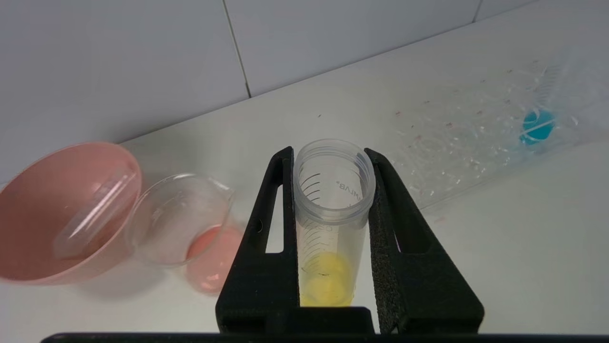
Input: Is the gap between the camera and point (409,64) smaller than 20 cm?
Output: No
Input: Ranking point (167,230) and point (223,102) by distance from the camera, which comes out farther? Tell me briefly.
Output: Point (223,102) is deeper.
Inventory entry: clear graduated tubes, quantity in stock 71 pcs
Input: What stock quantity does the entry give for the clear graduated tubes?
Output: 71 pcs
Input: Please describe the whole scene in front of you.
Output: My black gripper fingers are around a clear tube with graduation marks and something yellow at its lower end, above a white surface. To the left are a pink bowl with a clear tube in it, a clear cup and a round pink object. To the right lies clear, crinkly plastic with a bright blue round item, and pale panels run along the back.
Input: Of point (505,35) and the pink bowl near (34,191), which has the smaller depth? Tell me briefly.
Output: That's the pink bowl near (34,191).
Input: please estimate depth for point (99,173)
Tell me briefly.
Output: I'd say 35.5 cm.
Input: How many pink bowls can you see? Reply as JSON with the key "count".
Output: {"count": 1}
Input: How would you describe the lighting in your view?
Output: Soft and fairly even
